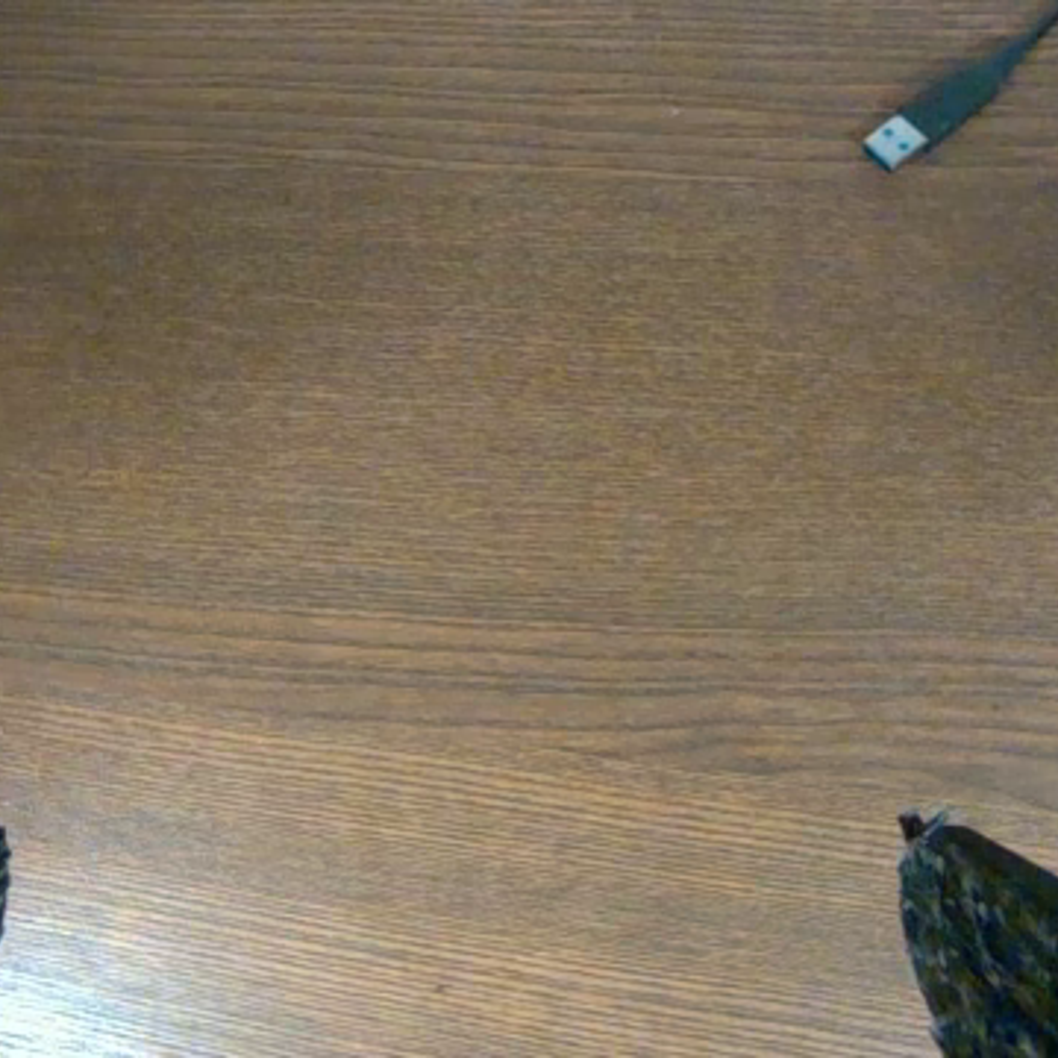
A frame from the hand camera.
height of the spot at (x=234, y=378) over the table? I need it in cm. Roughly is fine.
It's 0 centimetres up.
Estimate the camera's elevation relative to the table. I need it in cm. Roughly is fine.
The camera is at 27 centimetres.
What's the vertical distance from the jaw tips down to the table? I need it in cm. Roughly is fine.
I'd estimate 17 centimetres.
